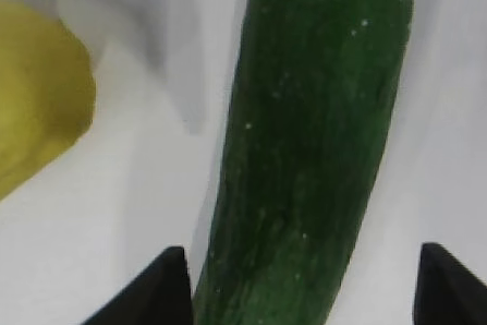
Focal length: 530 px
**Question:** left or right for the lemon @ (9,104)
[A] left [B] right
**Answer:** [A]

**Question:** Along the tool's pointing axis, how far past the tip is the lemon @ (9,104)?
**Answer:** 18mm.

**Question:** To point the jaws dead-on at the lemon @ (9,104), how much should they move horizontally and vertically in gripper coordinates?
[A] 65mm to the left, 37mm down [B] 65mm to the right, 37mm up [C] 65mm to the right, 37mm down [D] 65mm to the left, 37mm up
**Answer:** [D]

